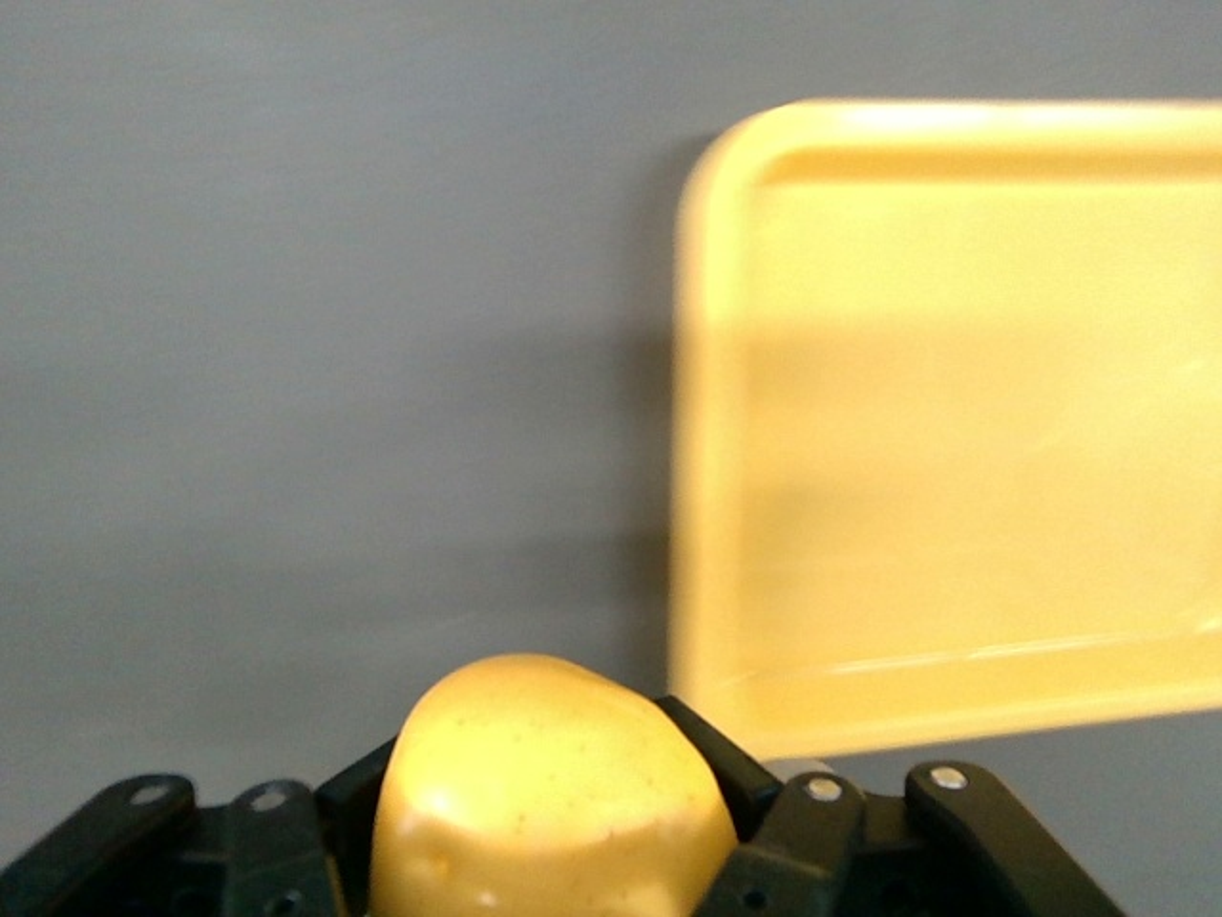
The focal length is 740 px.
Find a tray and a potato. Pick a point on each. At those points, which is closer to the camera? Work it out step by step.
Tray: pixel (948, 377), depth ≈ 29.8 cm
Potato: pixel (545, 793), depth ≈ 9.9 cm
Comparison: 9.9 < 29.8
Answer: potato
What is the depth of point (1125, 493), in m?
0.328
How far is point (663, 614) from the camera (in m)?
0.325
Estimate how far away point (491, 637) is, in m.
0.317
